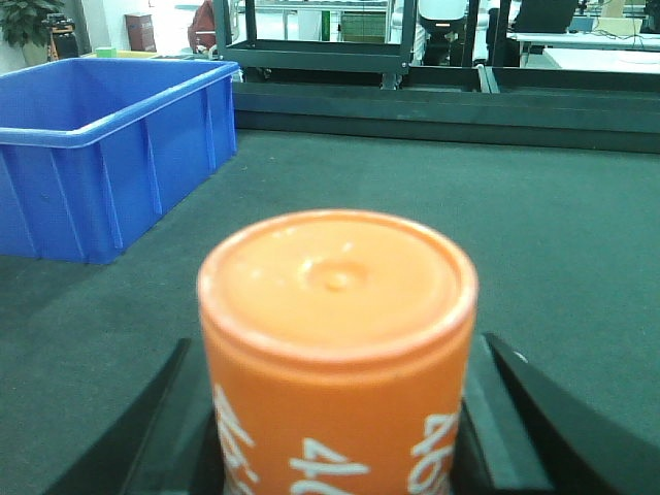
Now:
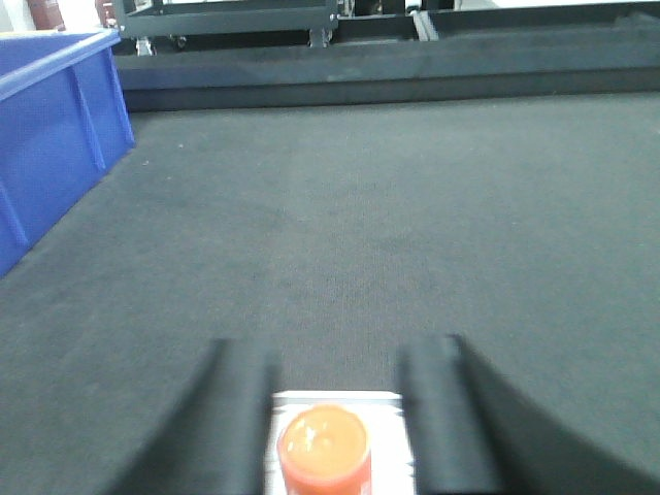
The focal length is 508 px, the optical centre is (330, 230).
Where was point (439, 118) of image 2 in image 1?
[489, 158]
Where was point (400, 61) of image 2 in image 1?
[461, 108]
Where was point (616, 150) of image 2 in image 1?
[637, 199]
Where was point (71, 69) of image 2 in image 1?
[205, 90]
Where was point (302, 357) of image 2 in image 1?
hidden
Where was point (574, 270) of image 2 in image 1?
[580, 281]
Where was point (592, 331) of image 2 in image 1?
[584, 321]
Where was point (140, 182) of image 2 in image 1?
[240, 181]
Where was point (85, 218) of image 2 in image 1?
[199, 202]
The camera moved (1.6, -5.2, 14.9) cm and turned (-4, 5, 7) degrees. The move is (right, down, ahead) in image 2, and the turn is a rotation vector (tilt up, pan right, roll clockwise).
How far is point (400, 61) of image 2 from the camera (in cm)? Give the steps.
Match in image 1: (461, 108)
Lens distortion: small
Without the rotation = (461, 108) rotated by (4, -5, -7) degrees = (399, 60)
Parallax in x = 399 − 400 = -1 px, too small to triangulate
Estimated depth ≈ 84.6 cm
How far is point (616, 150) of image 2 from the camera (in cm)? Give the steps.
Match in image 1: (637, 199)
Lens distortion: small
Without the rotation = (637, 199) rotated by (4, -5, -7) degrees = (574, 132)
Parallax in x = 574 − 616 = -42 px
Pixels from centre = 574 − 330 = 244 px
Depth = (focal length × move right − pixels from centre × move ahead) ÷ parallax = (508 × 1.6 − 244 × 14.9) ÷ (-42) = (812.8 − 3635.6) ÷ (-42) = -2822.8 ÷ (-42) = 67.2 cm
